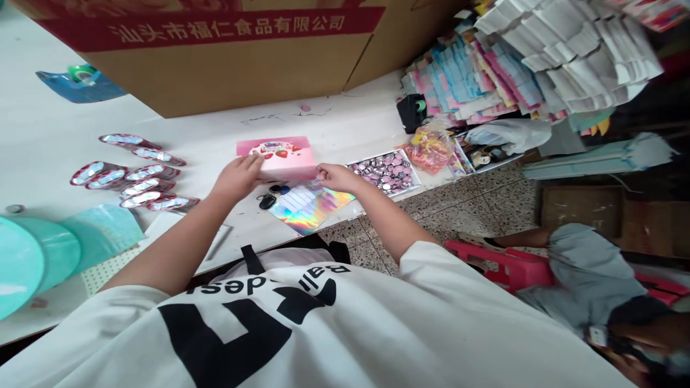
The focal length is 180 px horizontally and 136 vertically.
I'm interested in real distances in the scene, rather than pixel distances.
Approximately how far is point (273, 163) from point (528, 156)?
231.0cm

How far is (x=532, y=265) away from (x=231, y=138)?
6.086 feet

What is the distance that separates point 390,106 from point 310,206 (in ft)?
1.84

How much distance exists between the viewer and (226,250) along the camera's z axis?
1.507 ft

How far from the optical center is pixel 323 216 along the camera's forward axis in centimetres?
56.1

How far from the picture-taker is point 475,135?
678 mm

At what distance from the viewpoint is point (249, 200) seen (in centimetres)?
48.3

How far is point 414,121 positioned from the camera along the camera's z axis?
642 mm

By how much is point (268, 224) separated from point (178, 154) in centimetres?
37.8

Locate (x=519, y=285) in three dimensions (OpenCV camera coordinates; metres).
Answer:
(1.039, 0.736, 1.258)

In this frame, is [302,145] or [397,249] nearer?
[397,249]

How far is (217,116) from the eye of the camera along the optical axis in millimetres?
466

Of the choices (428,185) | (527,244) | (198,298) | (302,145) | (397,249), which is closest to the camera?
(198,298)

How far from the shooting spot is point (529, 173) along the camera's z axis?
2031 millimetres

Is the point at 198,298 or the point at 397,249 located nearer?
the point at 198,298

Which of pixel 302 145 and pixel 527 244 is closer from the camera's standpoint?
pixel 302 145

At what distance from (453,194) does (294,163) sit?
5.493ft

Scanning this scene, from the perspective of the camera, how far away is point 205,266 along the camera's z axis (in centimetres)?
43.5

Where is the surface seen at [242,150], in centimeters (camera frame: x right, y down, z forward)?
(-26.0, -14.5, 40.5)

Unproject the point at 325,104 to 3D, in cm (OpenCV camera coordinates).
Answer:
(-6.8, -40.0, 58.6)

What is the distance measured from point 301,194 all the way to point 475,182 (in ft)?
6.01

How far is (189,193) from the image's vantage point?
17.20 inches

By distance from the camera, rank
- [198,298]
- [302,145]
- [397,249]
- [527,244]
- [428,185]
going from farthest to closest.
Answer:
1. [527,244]
2. [428,185]
3. [302,145]
4. [397,249]
5. [198,298]
